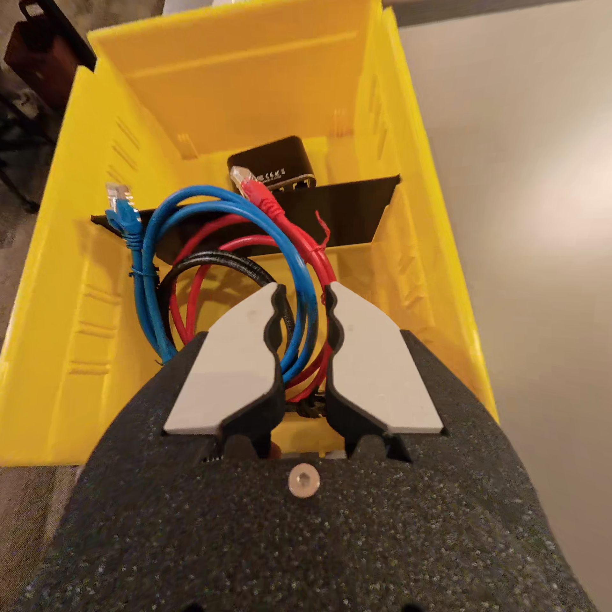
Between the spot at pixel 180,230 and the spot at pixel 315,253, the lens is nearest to the spot at pixel 315,253.
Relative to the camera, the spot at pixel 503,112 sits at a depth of 25.6cm.
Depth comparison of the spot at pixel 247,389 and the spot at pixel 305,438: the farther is the spot at pixel 305,438.
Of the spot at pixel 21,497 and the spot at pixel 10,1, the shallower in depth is the spot at pixel 21,497.
